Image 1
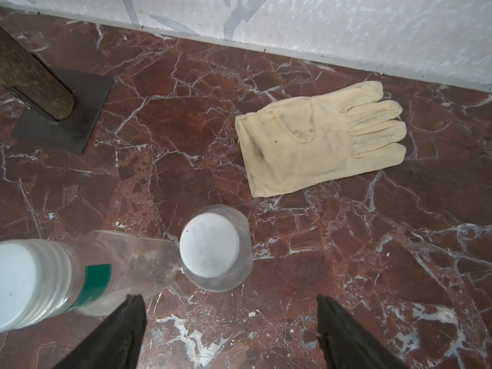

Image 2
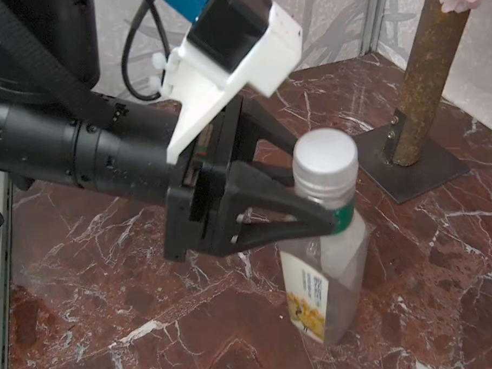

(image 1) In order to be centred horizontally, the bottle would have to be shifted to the right.
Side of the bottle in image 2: right.
